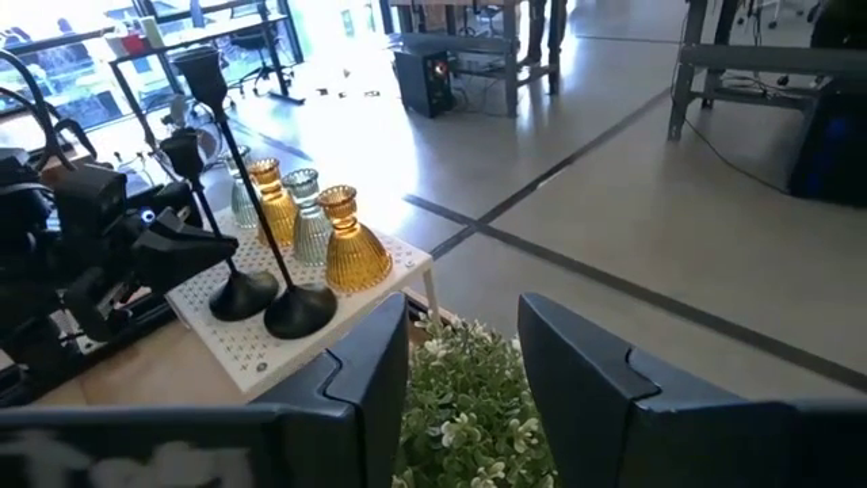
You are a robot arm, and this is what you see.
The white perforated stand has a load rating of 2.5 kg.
Query: How far are the pincers' tips from the potted plant located at [468, 393]? Use cm. Number only.
Result: 15.0
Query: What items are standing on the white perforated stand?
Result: Ribbed amber and clear glass pieces, two tall black holders
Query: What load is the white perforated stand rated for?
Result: The white perforated stand is rated for 2.5 kg.
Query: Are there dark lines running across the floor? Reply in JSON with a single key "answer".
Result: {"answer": "yes"}
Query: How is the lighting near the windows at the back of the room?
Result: It is very bright, with the daylight washing out parts of the view and glaring off the floor.
